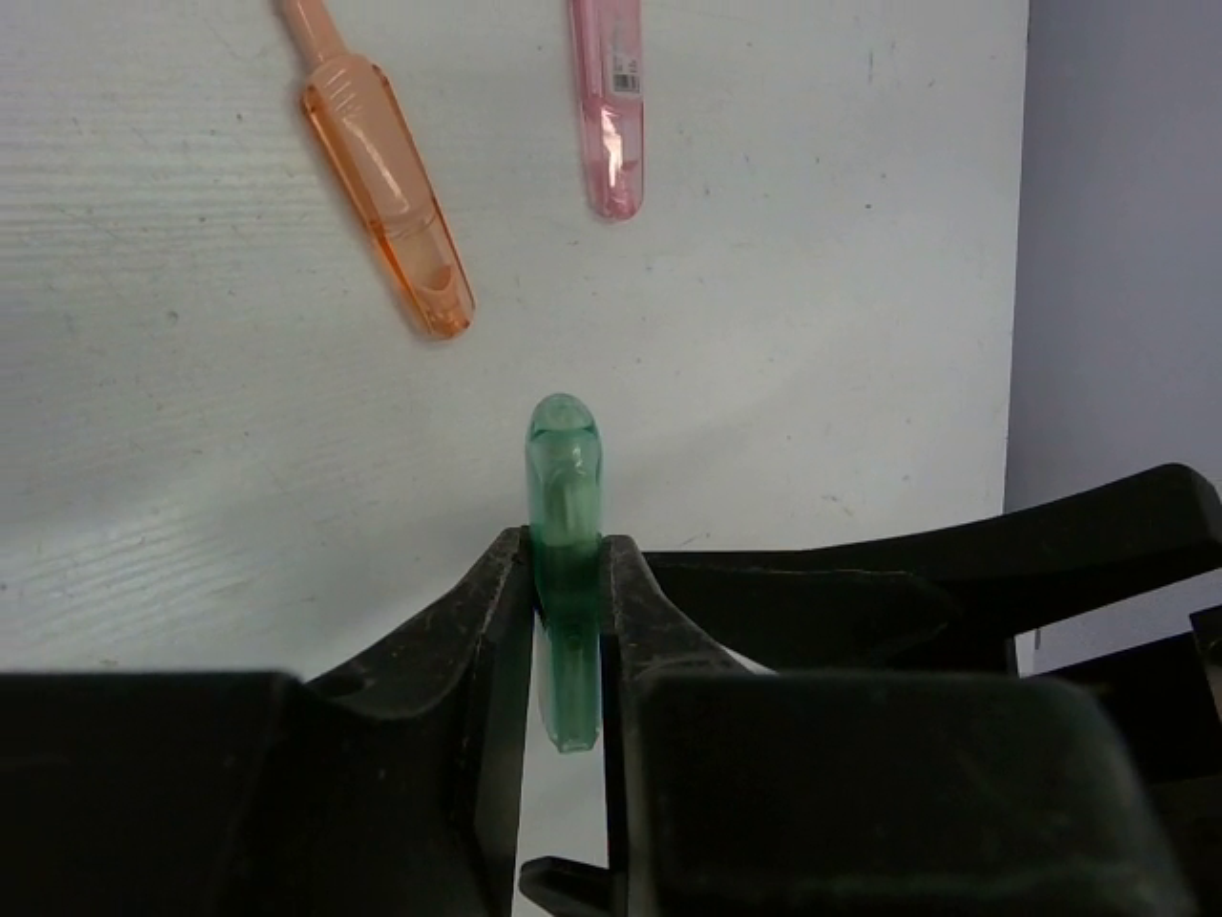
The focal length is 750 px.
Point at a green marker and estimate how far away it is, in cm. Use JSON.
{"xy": [562, 438], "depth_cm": 13.1}
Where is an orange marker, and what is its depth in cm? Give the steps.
Pixel: (350, 104)
Endpoints: (343, 182), (412, 146)
Apparent size = sqrt((412 - 343)^2 + (182 - 146)^2) = 78 px
True size ≈ 2.4 cm
Distance from the camera = focal length * true size / apparent size = 750 * 2.4 / 78 = 23.1 cm
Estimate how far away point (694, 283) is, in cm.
33.2
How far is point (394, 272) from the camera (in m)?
0.24
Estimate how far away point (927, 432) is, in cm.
48.8
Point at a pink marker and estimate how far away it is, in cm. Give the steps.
Pixel: (600, 37)
Endpoints: (581, 110), (642, 108)
Apparent size = sqrt((642 - 581)^2 + (110 - 108)^2) = 61 px
True size ≈ 2.3 cm
Distance from the camera = focal length * true size / apparent size = 750 * 2.3 / 61 = 28.3 cm
